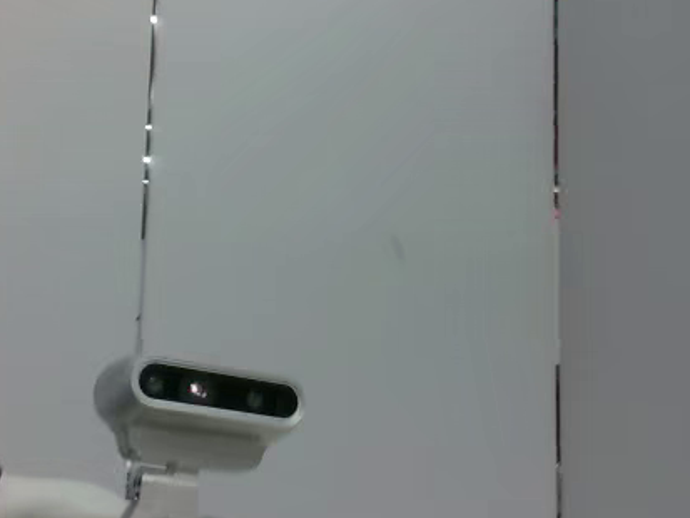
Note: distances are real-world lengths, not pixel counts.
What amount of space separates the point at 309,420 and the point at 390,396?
0.079 m

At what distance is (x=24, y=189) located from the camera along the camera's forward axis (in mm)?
859

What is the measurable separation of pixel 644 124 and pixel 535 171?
0.470 ft

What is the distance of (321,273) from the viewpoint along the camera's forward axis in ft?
3.062

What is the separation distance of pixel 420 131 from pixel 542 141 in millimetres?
132

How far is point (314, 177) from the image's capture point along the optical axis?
3.077 feet

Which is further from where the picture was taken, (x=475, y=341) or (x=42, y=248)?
(x=475, y=341)

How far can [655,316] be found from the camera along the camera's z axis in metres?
0.865

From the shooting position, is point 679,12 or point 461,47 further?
point 461,47

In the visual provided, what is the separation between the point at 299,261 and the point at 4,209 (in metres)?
0.260

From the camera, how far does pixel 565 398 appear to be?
38.88 inches

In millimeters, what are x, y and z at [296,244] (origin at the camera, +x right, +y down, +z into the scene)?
(-45, -13, 928)

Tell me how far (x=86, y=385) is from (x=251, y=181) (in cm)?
22.9

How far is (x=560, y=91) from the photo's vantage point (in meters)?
1.019

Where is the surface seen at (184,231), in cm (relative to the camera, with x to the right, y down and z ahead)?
(-14.3, -2.5, 89.8)

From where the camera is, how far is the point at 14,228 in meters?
0.855

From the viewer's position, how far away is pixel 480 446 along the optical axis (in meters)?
0.970

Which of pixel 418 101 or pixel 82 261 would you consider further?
pixel 418 101

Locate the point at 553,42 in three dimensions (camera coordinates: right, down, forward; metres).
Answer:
(0.214, -0.222, 1.030)

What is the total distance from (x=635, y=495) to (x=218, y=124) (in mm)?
487

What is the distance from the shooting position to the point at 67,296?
2.836 feet
